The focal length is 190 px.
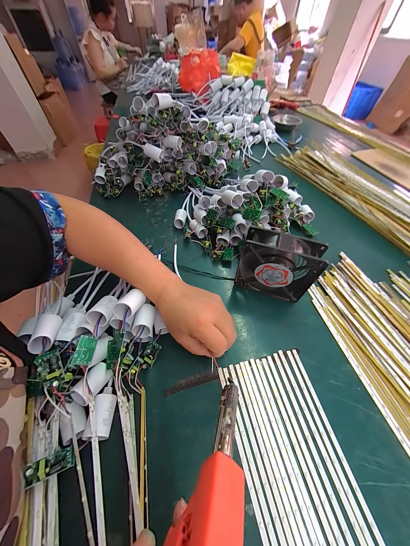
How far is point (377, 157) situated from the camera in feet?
2.347

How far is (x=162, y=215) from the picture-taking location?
50.1 centimetres

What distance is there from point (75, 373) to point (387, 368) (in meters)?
0.441

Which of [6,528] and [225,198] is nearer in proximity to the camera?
[6,528]

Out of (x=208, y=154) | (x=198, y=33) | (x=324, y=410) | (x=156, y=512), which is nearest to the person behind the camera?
(x=156, y=512)

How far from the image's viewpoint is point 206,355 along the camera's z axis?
0.267 m

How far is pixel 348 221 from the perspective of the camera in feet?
1.601

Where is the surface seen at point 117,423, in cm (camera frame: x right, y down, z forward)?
(-11.3, 19.4, 24.3)

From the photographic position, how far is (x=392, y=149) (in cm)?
74.2

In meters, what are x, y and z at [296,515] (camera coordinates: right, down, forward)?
(0.097, 0.258, 0.200)

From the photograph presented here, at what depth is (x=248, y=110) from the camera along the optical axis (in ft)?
2.697

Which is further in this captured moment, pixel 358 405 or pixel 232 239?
pixel 232 239

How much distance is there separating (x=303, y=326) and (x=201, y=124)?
1.835 ft

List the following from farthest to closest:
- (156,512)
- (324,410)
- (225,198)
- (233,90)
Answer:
(233,90) > (225,198) > (324,410) > (156,512)

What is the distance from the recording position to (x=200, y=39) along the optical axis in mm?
960

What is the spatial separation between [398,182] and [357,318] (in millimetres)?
629

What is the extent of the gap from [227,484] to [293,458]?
0.505ft

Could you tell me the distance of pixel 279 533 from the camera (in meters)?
0.193

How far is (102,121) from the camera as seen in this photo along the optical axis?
1.945 meters

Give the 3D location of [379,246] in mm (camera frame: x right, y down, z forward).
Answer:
(403, -62, 437)

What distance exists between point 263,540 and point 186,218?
0.510 metres

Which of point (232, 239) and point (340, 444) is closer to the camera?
point (340, 444)

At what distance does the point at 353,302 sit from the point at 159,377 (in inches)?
14.00
